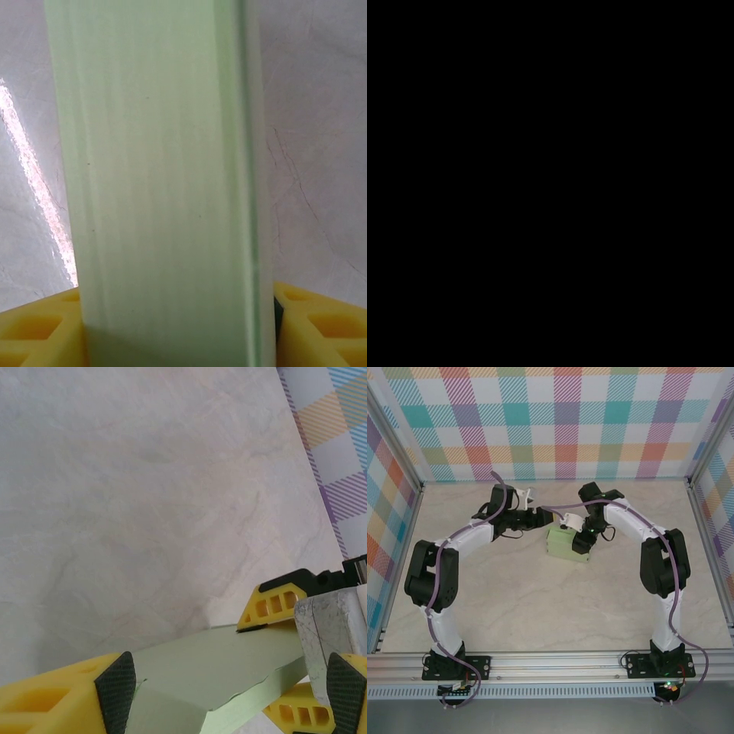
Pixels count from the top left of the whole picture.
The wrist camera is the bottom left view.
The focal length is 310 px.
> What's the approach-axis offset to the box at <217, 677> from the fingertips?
3.5 cm.
